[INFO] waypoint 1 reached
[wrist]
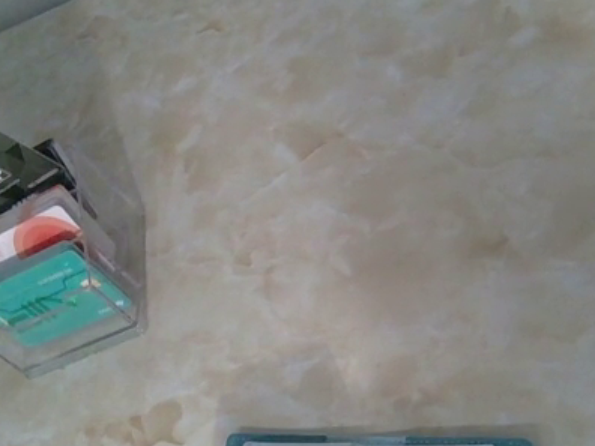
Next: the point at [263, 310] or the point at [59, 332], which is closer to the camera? The point at [263, 310].
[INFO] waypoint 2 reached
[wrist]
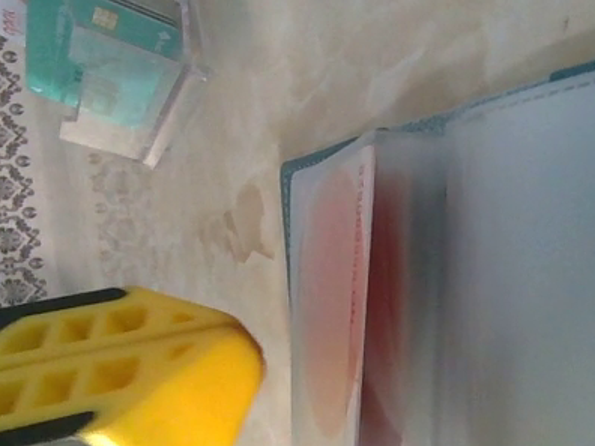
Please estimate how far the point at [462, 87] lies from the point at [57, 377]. 0.101 meters.
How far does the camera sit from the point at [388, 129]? 0.128 meters.
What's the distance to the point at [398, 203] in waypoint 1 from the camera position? 0.330 meters.
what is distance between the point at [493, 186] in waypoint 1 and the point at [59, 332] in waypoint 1 0.295 meters.
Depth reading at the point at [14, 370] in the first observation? 0.431 meters.
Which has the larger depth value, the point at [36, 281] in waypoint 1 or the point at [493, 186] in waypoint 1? The point at [36, 281] in waypoint 1.
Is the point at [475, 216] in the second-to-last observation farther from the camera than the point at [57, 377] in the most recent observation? Yes.
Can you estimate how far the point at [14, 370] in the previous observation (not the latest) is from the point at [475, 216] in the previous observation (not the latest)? 0.339 meters.
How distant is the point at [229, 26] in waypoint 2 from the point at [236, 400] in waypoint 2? 0.135 meters.
